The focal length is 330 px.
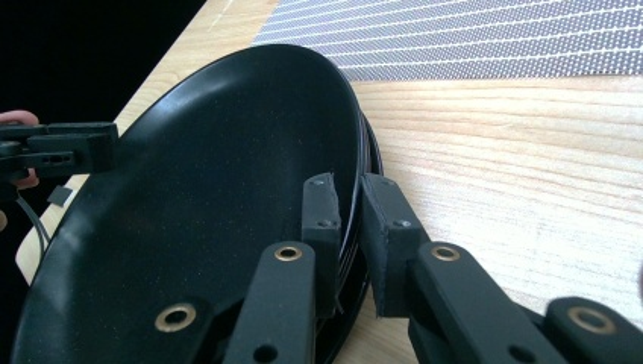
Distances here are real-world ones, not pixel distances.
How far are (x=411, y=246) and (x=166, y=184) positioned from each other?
199mm

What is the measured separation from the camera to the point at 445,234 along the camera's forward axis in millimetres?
136

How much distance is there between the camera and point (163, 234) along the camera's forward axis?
0.691 ft

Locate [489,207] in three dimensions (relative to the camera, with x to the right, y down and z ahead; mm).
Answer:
(68, 10, 133)

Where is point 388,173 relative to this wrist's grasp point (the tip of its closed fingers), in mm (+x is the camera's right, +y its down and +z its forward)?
(25, -11, 54)

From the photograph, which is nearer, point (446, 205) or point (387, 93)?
point (446, 205)

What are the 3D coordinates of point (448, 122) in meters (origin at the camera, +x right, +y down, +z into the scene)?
(0.063, -0.029, 0.163)

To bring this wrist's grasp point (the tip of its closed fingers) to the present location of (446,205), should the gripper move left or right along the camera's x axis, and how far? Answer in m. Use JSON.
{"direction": "right", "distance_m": 0.045}

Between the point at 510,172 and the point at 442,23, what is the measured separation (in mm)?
112

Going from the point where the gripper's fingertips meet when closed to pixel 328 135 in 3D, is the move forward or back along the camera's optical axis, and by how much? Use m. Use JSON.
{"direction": "forward", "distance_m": 0.053}

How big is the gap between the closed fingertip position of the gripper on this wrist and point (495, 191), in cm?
6.7

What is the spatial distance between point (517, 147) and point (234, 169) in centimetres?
15.4

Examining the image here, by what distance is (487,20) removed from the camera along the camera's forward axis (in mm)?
182

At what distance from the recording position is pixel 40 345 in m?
0.172

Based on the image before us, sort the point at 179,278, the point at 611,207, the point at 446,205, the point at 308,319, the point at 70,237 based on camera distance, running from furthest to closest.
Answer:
the point at 70,237 → the point at 179,278 → the point at 446,205 → the point at 611,207 → the point at 308,319

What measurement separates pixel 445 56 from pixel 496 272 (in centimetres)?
12.2

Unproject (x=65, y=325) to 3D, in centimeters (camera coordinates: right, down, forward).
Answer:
(-14.2, 8.0, 18.2)

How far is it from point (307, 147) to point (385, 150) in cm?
4.2

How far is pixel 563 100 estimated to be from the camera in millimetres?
139

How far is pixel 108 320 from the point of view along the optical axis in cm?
18.3

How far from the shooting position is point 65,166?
7.53 inches

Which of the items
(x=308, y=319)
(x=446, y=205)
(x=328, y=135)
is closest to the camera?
(x=308, y=319)

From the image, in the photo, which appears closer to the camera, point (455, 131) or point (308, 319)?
point (308, 319)

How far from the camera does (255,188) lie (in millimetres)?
192

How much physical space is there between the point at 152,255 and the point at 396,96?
0.177m

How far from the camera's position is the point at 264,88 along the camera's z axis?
0.684 ft
